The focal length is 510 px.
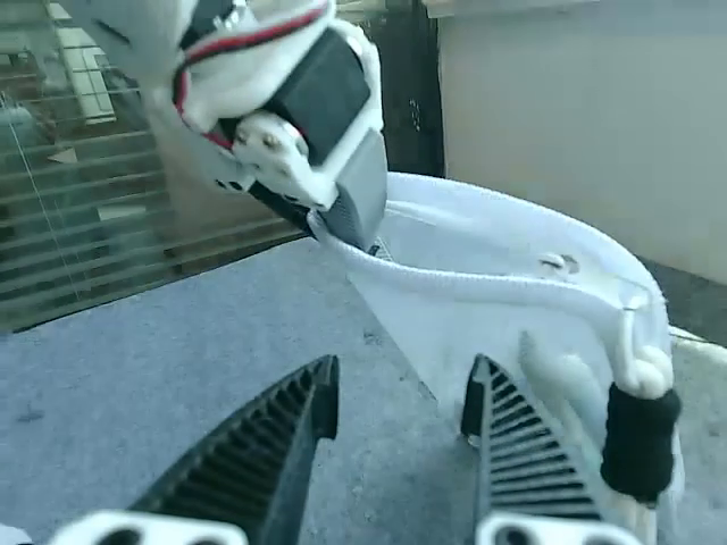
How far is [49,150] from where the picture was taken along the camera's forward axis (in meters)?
0.635

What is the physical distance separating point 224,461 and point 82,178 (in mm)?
683

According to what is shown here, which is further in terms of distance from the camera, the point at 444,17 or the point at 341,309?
the point at 444,17

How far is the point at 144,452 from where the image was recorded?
1.135 ft

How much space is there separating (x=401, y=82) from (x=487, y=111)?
160mm

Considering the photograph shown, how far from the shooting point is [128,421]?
1.237 feet

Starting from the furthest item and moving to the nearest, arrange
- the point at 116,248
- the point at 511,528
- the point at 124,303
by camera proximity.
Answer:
the point at 116,248
the point at 124,303
the point at 511,528

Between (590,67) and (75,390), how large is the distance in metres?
0.560

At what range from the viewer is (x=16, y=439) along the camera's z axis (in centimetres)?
37.3

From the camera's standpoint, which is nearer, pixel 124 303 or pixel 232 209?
pixel 124 303

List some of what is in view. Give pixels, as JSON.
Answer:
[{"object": "pouch", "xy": [489, 308]}]

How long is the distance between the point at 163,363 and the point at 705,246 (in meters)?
0.494

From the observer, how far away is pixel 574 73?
0.537 metres

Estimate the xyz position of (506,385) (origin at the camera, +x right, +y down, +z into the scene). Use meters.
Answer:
(0.029, 0.025, 0.113)

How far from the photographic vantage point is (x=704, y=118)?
0.433 meters

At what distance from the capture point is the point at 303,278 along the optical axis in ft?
1.815

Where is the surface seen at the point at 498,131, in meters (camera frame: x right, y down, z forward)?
(0.159, -0.185, 0.670)

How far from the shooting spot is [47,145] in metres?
0.632
